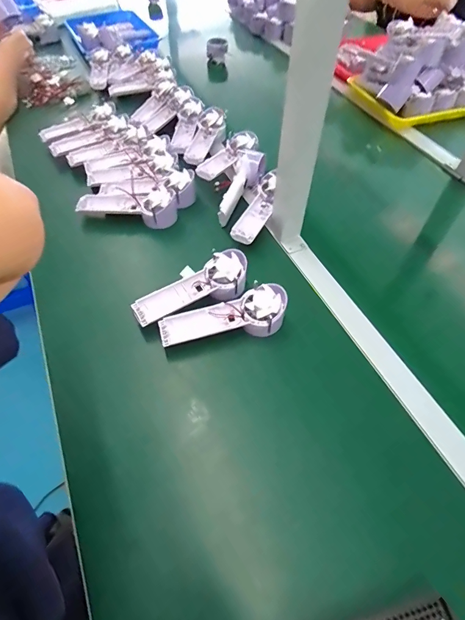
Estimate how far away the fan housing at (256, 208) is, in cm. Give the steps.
Endpoints: (275, 170), (232, 239)
True span ≈ 14.2 cm
Span in the image = √((275 - 232)² + (239 - 170)²) = 81 px
Focal length ≈ 350 px
Distance = focal length · true span / span in the image = 350 · 14.2 / 81 = 61.4 cm
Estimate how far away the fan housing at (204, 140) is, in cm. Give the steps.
Endpoints: (220, 109), (187, 164)
True span ≈ 13.8 cm
Span in the image = √((220 - 187)² + (164 - 109)²) = 64 px
Distance = focal length · true span / span in the image = 350 · 13.8 / 64 = 75.5 cm
